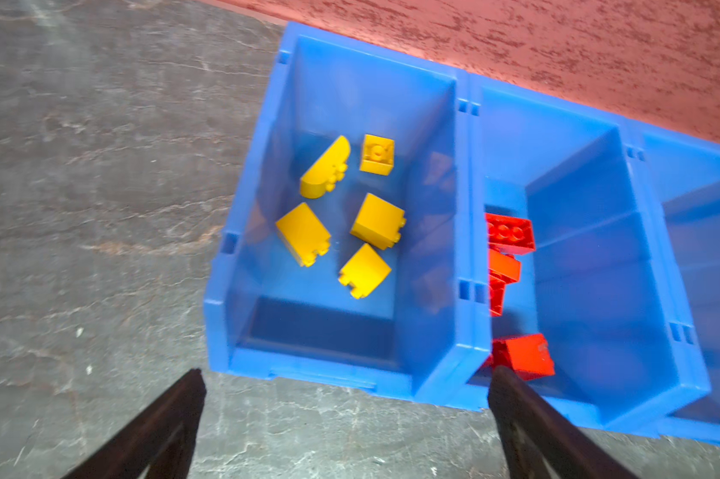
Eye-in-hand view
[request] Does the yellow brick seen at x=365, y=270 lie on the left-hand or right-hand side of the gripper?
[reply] right
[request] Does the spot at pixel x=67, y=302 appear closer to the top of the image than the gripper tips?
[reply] yes
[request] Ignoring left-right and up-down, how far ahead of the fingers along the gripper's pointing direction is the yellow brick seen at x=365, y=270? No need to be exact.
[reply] 0.15m
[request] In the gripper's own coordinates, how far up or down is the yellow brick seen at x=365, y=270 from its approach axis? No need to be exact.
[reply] 0.06m down
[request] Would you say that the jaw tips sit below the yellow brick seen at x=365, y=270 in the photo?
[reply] yes
